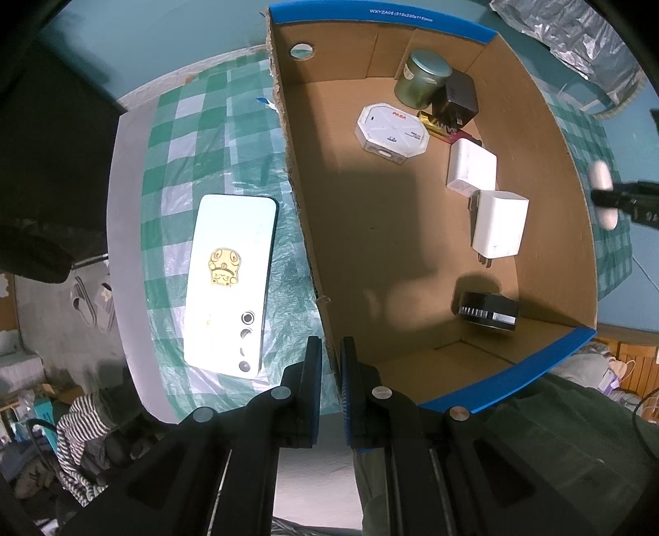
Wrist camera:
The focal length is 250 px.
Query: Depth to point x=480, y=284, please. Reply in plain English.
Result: Relative to the camera, point x=480, y=284 sits at a depth of 0.224 metres.
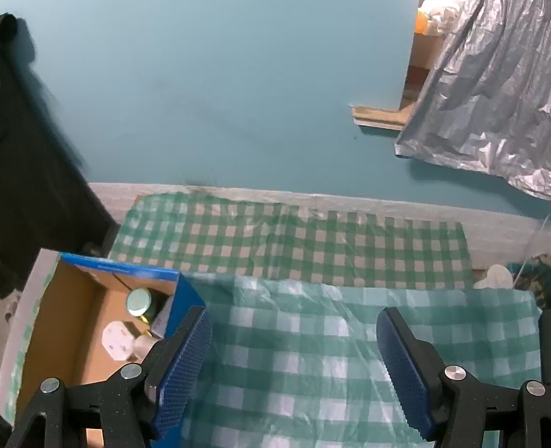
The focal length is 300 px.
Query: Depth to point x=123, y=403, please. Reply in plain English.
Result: Relative to the camera, point x=123, y=403 sits at a depth of 0.061 metres.
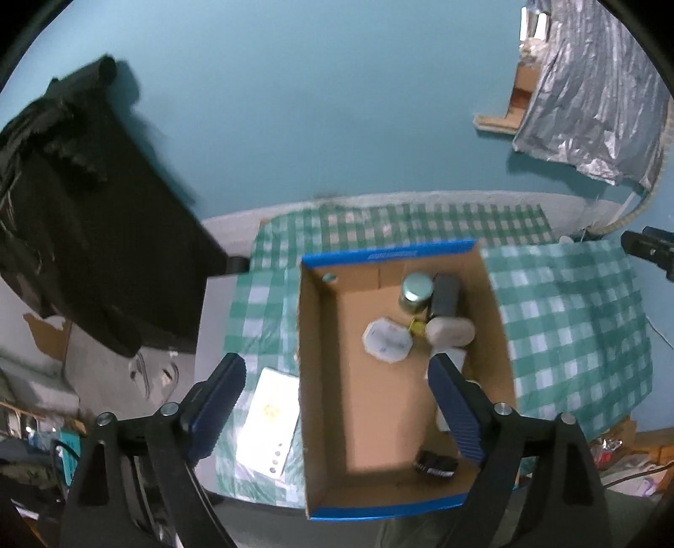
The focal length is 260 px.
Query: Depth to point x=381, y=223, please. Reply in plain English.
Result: Relative to the camera, point x=381, y=223 sits at a depth of 0.849 metres.
